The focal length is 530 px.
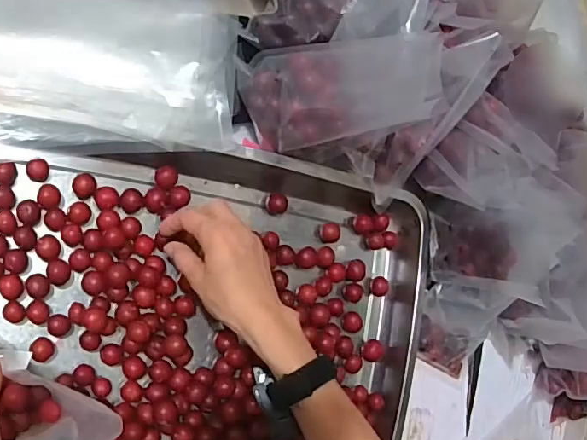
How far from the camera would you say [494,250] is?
1.674 feet

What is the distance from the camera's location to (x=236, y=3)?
58.6 centimetres

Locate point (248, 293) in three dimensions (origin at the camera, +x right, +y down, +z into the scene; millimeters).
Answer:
(-35, 58, 415)

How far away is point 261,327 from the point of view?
40.3 cm

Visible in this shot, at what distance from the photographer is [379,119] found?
0.507m

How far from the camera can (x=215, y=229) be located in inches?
16.96

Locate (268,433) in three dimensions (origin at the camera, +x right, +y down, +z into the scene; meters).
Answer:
(-0.016, 0.209, 0.492)

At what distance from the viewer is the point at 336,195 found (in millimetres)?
602

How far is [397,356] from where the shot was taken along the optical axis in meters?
0.589

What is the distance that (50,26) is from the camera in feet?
1.447

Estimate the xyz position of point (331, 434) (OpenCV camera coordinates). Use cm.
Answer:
(3.7, 16.2, 38.8)

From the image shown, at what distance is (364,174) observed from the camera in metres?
0.551
